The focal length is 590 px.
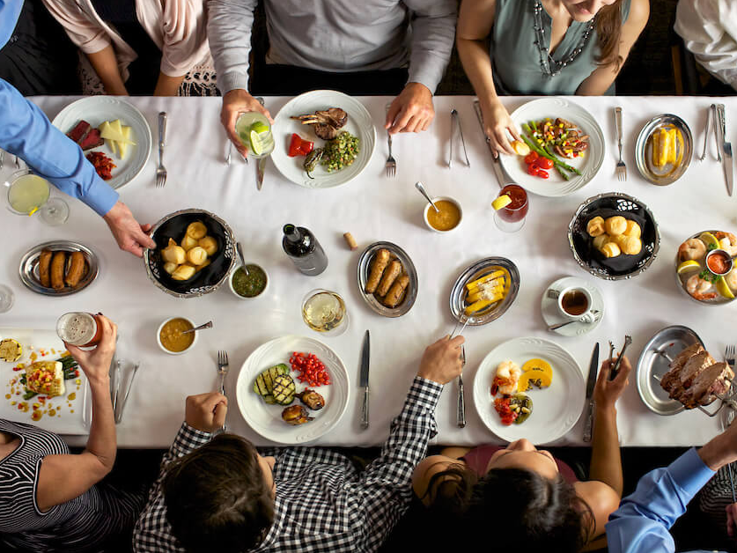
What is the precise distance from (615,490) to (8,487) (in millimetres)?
1944

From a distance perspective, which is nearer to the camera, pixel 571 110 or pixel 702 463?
pixel 702 463

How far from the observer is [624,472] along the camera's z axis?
8.61ft

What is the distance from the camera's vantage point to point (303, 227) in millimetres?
2074

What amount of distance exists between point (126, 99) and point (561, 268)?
66.4 inches

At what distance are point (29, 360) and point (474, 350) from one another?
148cm

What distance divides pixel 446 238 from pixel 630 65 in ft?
6.76

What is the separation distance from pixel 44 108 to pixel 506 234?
1760 mm

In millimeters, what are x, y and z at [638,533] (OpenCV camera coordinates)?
(837, 794, 1761)

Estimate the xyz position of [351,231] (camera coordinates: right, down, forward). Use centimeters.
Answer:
(-6, -16, 210)

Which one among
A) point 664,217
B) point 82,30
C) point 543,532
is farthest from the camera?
point 82,30

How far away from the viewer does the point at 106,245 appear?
2.16 metres

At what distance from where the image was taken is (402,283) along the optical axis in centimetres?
200

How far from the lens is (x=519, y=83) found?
2.45 meters

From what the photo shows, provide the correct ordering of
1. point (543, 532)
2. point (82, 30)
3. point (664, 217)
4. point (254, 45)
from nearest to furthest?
point (543, 532), point (664, 217), point (82, 30), point (254, 45)

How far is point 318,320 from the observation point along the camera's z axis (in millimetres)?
2017

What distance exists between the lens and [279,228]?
2.12 m

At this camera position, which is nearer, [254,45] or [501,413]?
[501,413]

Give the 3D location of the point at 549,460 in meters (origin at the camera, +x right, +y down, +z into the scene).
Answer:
(0.56, 0.57, 1.79)

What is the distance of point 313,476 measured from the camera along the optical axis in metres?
2.07

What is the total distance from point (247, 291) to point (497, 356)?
0.87 meters

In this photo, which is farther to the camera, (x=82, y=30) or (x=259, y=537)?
(x=82, y=30)

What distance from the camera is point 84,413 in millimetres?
2021
